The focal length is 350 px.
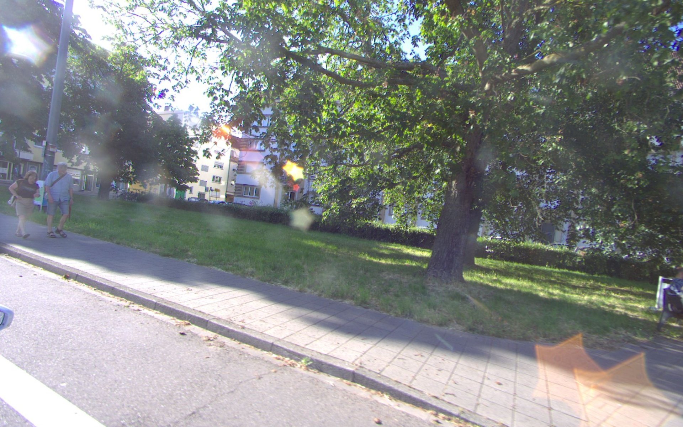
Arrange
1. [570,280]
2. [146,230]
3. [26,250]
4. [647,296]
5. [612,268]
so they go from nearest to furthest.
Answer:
[26,250] < [146,230] < [647,296] < [570,280] < [612,268]

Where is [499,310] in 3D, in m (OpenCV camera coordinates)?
(2.80, 1.52, 6.30)

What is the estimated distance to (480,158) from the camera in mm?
7156

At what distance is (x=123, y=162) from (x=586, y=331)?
30972mm

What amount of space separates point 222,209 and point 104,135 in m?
9.87

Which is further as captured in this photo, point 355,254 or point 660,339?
point 355,254

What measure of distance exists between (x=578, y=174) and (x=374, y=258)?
22.5ft

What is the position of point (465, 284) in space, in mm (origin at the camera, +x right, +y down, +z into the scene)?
(2963, 1431, 8462)

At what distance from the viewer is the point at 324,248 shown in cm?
1419

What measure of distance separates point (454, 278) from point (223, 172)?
6904 centimetres

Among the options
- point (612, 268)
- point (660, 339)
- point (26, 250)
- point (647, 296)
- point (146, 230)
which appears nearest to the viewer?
point (660, 339)

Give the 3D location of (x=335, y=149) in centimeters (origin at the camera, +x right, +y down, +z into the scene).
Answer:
(-18, -170, 852)

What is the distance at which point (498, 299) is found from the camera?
7.26 meters

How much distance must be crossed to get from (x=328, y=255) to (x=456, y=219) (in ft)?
17.0

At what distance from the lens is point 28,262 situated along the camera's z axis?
6417 millimetres

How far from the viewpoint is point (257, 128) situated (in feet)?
25.3

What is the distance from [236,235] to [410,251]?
942 centimetres

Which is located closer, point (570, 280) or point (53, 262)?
point (53, 262)

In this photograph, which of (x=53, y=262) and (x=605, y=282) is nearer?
(x=53, y=262)

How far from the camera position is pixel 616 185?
32.9ft

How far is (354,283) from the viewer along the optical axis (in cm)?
702

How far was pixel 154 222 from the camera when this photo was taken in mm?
15250

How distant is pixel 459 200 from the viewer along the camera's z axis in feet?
28.1
